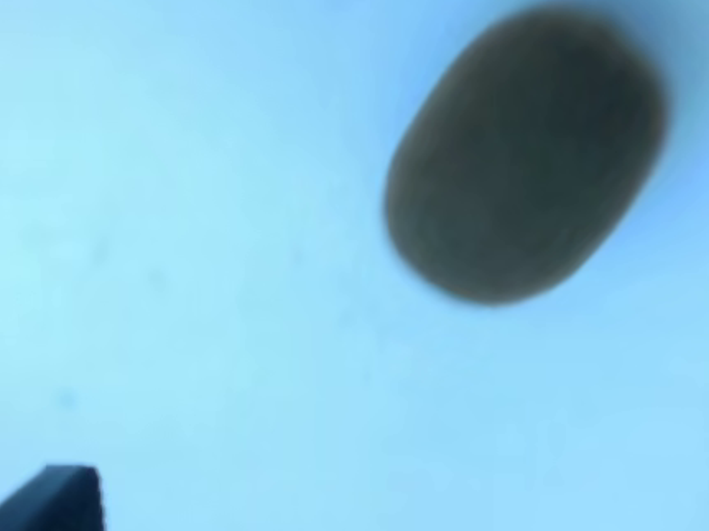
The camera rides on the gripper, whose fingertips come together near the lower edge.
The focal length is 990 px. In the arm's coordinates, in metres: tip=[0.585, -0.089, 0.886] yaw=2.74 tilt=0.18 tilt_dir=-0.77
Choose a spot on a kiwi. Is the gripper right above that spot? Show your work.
Kiwi: pixel (530, 153)
Where the gripper would land: (487, 237)
Error right in the picture: about 0.009 m
Error up in the picture: about 0.020 m
Picture right, in the arm's axes = (cos(yaw), sin(yaw)) = (cos(2.74), sin(2.74)) = (-0.920, 0.391)
Picture up, in the arm's axes = (-sin(yaw), cos(yaw)) = (-0.391, -0.920)
Move = error right * picture right + error up * picture up = 0.009 * (-0.920, 0.391) + 0.020 * (-0.391, -0.920) = (-0.016, -0.015) m
Target = tip + move = (0.585, -0.089) + (-0.016, -0.015) = (0.569, -0.104) m
Distance to move = sqrt((-0.016)^2 + (-0.015)^2) = 0.022 m
Lined up (within 0.02 m)? 0.022 >= 0.02, so no
